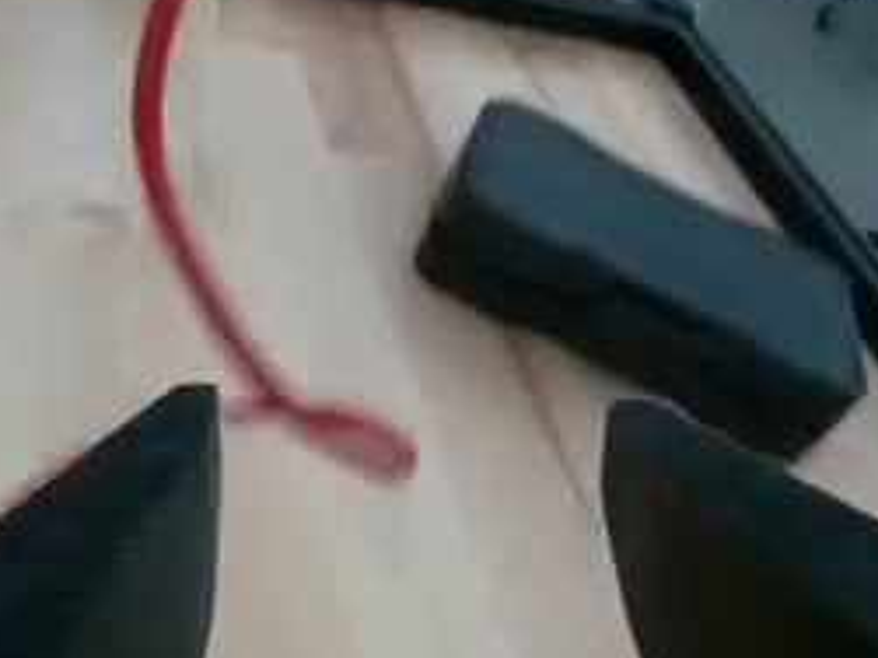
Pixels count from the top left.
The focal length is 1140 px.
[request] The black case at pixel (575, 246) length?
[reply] Maybe 15.5 centimeters.
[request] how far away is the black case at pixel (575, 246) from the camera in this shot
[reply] It's about 38.1 centimeters away.
